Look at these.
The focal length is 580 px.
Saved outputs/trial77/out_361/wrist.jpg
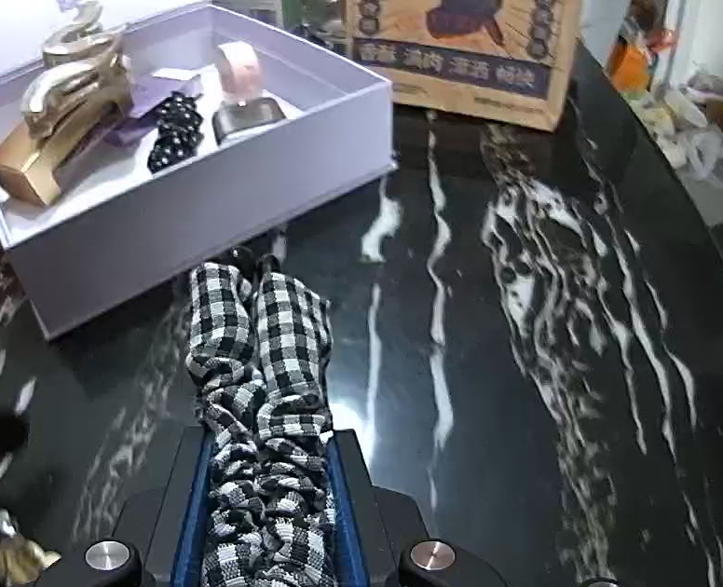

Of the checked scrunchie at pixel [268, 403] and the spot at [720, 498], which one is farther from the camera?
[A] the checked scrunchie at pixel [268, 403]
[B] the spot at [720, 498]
B
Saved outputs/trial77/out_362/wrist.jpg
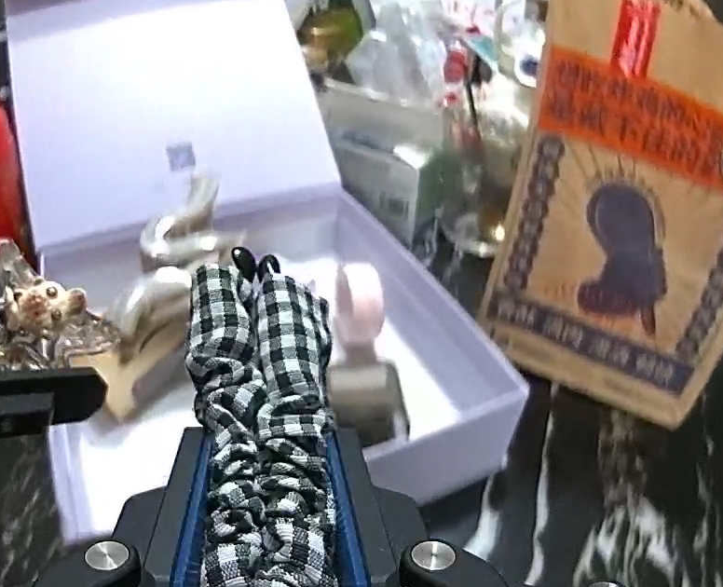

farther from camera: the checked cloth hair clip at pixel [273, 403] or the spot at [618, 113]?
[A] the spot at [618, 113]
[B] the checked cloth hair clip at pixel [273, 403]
A
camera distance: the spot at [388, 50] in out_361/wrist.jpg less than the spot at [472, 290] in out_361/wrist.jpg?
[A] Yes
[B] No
B
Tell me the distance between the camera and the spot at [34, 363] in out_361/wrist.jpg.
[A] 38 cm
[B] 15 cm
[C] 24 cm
C
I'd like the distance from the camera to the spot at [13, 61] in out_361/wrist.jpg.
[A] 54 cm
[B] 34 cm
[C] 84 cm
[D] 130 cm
B
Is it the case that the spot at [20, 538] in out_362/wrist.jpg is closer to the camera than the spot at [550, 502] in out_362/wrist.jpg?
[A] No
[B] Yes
B
